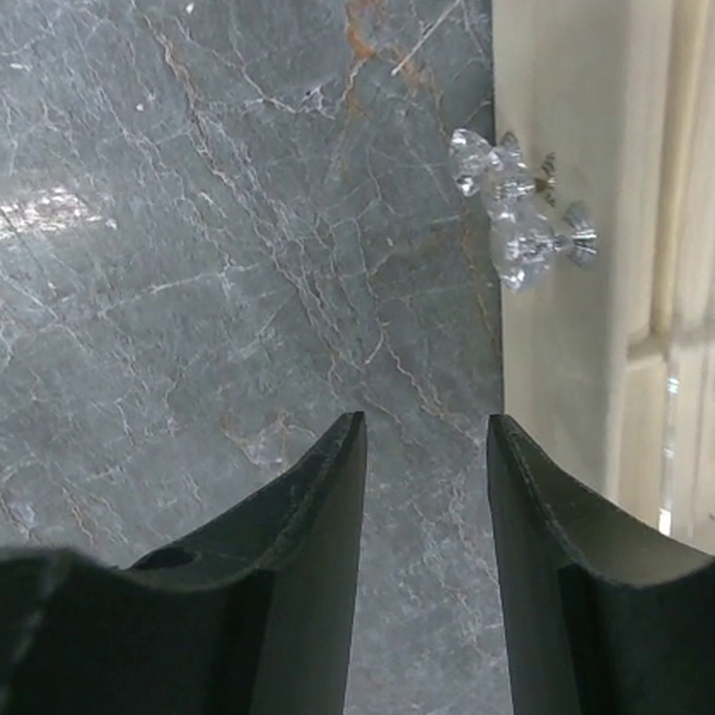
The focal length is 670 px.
**In order to align with the crystal knob seen at column 475, row 161, should the arm translate left or right?**
right

**Along the approach vector, what's the offset from the TCP to the crystal knob seen at column 475, row 161 in millimetres?**
94

